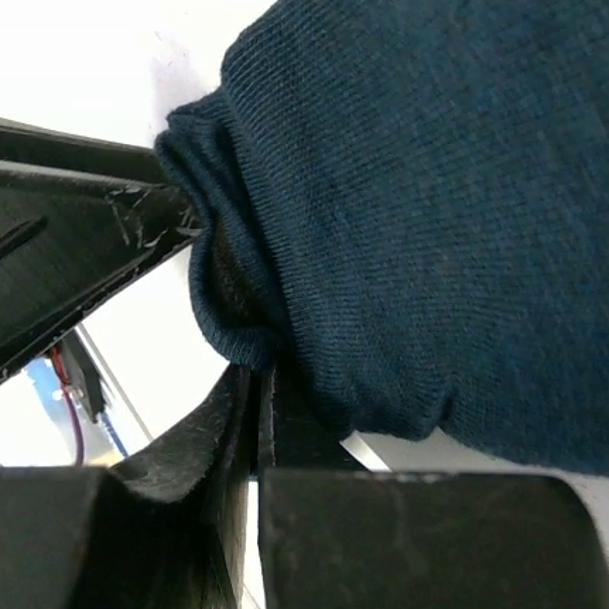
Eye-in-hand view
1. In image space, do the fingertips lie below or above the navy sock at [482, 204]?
below
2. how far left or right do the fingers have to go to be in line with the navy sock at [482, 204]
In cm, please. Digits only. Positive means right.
+3.5
